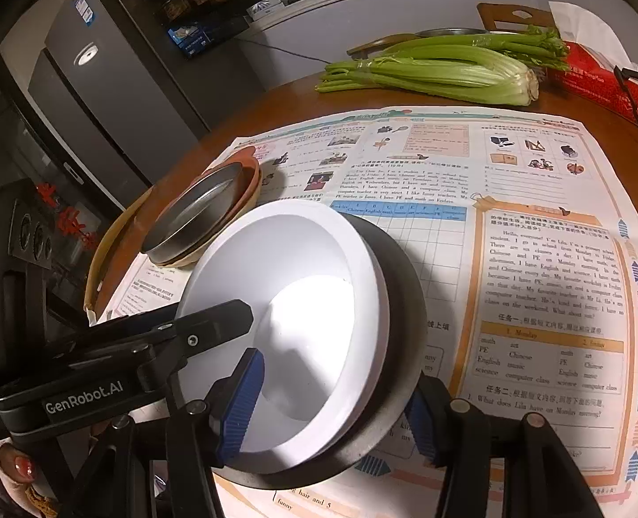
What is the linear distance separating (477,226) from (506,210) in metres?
0.03

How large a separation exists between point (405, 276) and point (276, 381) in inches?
3.32

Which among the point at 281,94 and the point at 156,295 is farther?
the point at 281,94

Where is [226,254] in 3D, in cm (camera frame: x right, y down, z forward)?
(-4.7, -0.3, 13.3)

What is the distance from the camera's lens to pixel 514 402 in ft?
0.29

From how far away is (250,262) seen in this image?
0.14 meters

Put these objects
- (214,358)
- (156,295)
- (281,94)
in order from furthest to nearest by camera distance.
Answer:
1. (281,94)
2. (156,295)
3. (214,358)

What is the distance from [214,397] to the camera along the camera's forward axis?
79mm

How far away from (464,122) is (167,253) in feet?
1.04

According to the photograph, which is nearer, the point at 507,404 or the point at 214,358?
the point at 507,404

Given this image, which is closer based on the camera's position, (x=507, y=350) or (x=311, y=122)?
(x=507, y=350)

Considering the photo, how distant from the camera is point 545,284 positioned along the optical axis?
0.11 meters

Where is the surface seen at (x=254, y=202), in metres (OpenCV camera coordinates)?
(-0.060, -0.052, 0.242)

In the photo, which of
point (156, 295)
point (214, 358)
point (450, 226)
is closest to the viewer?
point (214, 358)

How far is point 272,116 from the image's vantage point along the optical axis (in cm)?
47.8

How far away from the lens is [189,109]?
2.800 feet

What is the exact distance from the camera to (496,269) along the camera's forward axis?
132mm

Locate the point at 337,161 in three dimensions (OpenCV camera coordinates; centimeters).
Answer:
(1.8, -9.9, 26.3)

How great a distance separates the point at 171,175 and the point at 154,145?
623mm

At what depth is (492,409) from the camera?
9.3cm

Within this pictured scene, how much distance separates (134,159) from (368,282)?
140.0 centimetres

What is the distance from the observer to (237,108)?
1.10 meters

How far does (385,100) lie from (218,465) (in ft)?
1.37
